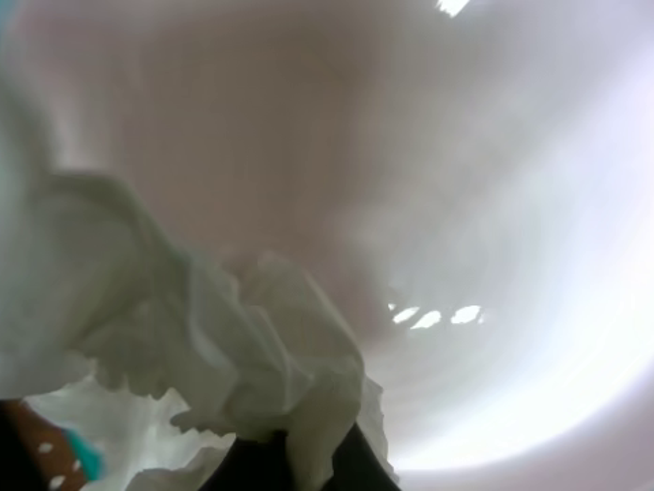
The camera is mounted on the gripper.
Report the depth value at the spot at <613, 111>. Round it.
9 cm
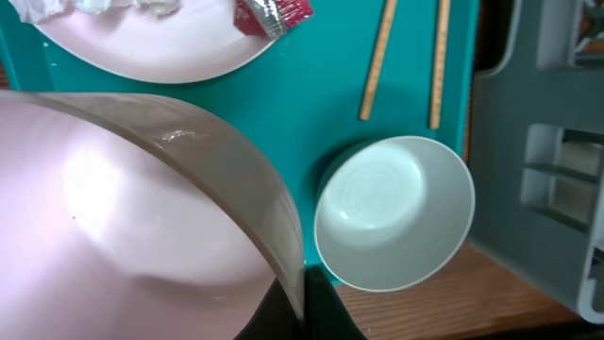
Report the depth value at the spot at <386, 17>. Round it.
21 cm
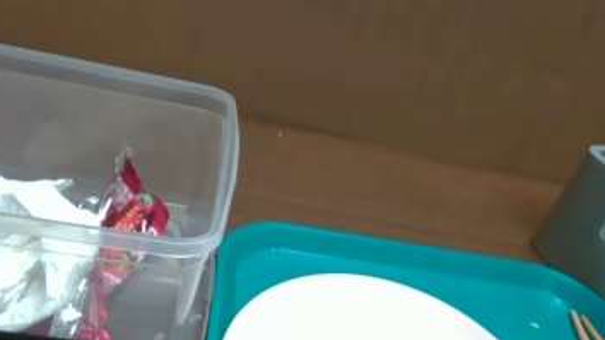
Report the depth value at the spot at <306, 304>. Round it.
34 cm
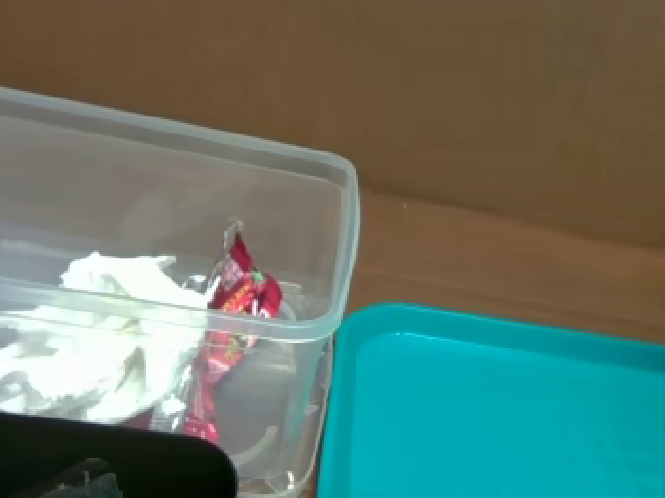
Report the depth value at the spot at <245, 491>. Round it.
28 cm
